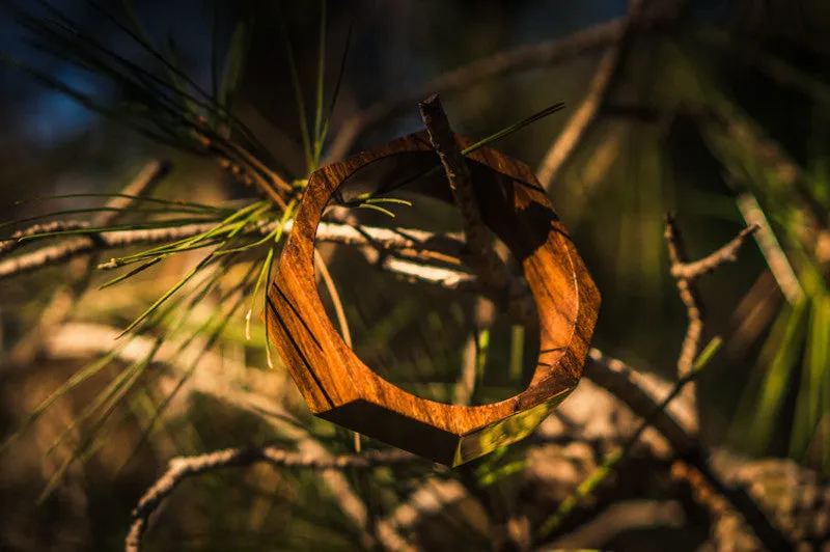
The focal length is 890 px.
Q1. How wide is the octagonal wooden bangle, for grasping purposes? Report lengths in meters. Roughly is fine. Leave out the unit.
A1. 0.08

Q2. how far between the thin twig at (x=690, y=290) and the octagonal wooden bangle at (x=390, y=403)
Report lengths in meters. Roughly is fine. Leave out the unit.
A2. 0.14

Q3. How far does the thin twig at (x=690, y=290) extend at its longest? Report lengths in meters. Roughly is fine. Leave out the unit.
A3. 0.06

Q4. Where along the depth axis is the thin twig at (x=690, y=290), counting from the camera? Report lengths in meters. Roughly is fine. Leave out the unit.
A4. 0.30

